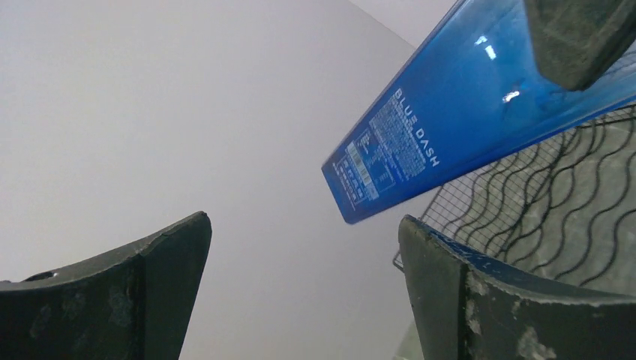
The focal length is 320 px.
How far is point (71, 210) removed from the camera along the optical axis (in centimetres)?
58.7

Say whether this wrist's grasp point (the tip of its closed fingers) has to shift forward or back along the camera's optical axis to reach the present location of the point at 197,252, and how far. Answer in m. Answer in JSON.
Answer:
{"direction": "back", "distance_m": 0.019}

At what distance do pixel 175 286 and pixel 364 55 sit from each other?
0.74m

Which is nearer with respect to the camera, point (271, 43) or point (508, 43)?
point (508, 43)

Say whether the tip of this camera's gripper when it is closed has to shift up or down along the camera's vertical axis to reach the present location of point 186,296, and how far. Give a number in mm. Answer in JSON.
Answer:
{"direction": "down", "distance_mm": 25}

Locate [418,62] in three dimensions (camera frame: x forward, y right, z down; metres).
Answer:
(0.140, 0.044, -0.052)

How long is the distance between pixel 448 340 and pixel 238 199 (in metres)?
0.59

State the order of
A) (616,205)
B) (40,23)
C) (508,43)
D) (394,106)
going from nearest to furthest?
(508,43) → (394,106) → (616,205) → (40,23)

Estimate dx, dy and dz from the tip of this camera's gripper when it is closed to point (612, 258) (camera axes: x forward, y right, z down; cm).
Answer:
(22.0, 34.7, 7.1)

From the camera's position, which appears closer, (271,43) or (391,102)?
(391,102)

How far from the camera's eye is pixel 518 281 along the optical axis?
7.7cm

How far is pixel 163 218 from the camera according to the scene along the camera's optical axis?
61.6 cm

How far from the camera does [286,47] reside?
2.384 feet

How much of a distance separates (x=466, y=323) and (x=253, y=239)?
58.3 cm

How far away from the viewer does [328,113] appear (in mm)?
715

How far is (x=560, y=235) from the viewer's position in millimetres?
453

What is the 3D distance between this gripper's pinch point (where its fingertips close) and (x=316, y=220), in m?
0.52

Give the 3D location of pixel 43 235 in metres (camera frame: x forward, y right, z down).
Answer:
(0.571, -0.487, 0.096)

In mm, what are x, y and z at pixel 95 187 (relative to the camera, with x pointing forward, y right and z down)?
(602, -416, 11)

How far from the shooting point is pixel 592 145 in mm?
502

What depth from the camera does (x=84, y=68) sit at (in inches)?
25.02

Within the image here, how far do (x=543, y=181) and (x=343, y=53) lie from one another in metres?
0.48

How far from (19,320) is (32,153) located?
72.5 centimetres

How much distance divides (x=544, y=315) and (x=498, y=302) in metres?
0.01

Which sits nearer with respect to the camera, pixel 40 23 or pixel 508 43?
pixel 508 43

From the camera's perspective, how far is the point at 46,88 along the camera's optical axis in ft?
2.02

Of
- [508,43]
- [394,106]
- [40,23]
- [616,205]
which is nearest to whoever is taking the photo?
[508,43]
